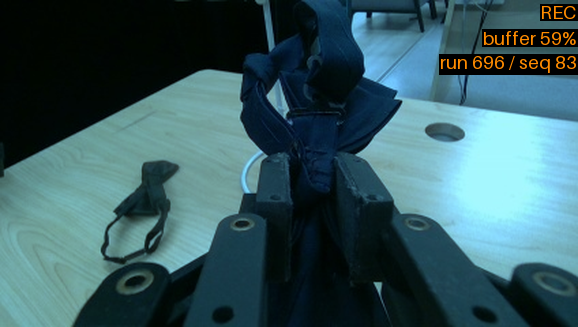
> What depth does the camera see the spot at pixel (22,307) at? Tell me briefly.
About 0.260 metres from the camera.
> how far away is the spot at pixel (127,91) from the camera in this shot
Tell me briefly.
Approximately 1.193 metres.
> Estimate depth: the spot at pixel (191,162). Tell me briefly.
Looks like 0.407 metres.
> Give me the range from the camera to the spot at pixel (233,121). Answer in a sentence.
That's 0.484 metres.
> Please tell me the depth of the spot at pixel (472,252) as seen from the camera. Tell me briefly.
Around 0.256 metres.
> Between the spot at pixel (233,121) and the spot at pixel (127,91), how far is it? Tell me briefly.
About 0.931 metres apart.
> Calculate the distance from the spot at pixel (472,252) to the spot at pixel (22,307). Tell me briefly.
Best guess: 0.397 metres.
